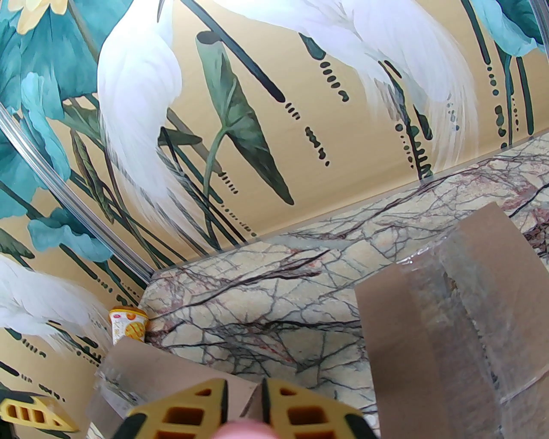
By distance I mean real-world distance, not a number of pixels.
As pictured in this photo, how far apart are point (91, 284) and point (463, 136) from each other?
933 millimetres

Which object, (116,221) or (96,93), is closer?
(96,93)

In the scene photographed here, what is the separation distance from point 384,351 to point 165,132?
0.505 m

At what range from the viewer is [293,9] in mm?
322

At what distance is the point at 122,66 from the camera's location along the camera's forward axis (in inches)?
16.91

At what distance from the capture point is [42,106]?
51.1 cm

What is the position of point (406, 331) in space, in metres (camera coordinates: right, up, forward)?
(0.095, -0.065, 0.142)

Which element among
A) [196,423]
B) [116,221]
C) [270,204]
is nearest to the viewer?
[196,423]

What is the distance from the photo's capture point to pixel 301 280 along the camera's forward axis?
0.457m

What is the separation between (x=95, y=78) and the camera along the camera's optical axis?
0.452 m

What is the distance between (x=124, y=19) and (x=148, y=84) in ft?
0.457

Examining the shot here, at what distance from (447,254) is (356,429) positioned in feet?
0.475

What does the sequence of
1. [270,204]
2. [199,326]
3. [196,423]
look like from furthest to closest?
1. [270,204]
2. [199,326]
3. [196,423]

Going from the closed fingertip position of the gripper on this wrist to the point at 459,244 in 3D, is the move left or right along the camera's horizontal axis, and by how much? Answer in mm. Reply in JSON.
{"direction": "right", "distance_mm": 135}

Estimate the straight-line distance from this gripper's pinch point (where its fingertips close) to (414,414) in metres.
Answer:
0.100

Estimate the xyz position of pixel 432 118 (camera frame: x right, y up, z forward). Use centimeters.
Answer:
(30.9, 17.1, 37.5)

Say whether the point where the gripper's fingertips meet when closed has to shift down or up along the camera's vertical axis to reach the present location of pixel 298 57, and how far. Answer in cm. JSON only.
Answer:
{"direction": "up", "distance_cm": 29.7}

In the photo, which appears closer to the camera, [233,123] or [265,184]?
[233,123]

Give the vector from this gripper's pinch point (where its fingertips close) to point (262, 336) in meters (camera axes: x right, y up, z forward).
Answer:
(0.021, -0.126, 0.329)

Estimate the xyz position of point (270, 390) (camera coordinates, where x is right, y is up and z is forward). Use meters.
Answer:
(0.007, -0.050, 0.074)

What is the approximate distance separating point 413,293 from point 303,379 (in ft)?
0.768

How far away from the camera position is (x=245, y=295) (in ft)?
1.681

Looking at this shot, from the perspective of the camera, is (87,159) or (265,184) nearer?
(265,184)

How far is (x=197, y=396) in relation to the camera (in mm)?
72

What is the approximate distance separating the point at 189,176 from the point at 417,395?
1.785 feet

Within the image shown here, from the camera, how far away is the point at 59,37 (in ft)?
1.273

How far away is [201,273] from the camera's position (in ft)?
2.134
